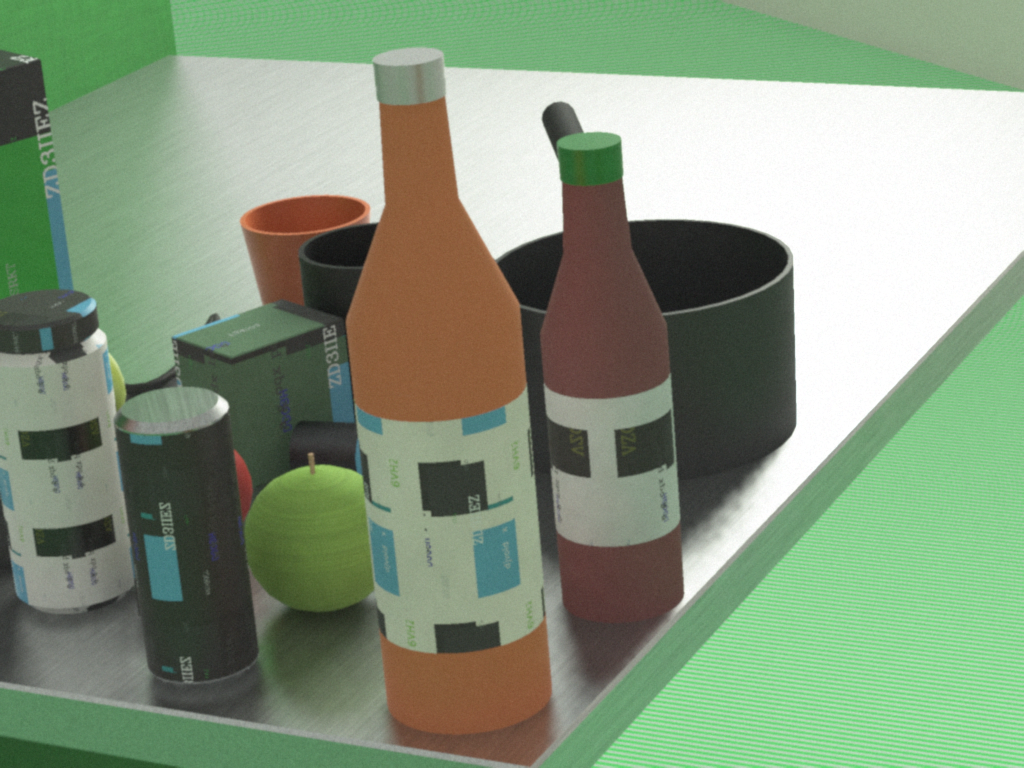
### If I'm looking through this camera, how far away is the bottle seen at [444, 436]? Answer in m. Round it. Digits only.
1.2

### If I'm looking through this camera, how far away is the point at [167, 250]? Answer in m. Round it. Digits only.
2.0

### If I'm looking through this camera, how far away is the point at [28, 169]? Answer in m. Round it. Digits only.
1.7

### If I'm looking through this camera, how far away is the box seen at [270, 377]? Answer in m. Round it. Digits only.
1.6

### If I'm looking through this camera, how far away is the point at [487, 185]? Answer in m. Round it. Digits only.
2.1

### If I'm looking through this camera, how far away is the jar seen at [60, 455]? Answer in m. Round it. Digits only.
1.4

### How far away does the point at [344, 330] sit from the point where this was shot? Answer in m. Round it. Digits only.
1.6

